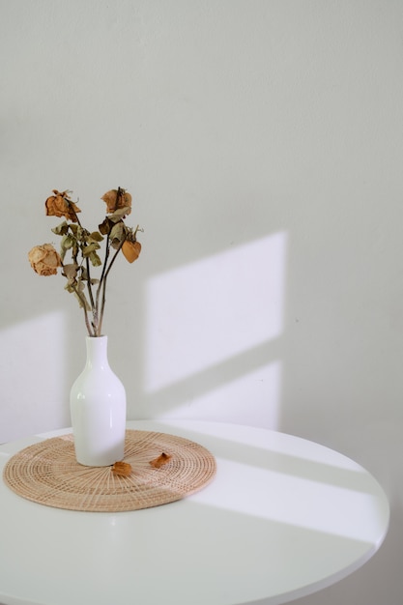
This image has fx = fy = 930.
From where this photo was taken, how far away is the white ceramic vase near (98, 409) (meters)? The depth is 1.50 meters.
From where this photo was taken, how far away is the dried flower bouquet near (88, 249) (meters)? The depth is 1.48 meters.
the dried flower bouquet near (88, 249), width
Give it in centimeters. I'd put it at 16 centimeters.
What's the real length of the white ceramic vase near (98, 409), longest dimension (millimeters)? I make the white ceramic vase near (98, 409) about 210 millimeters.
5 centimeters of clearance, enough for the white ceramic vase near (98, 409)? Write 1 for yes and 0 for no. 0
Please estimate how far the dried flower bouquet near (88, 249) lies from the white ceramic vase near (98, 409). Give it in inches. About 10 inches, straight-line.
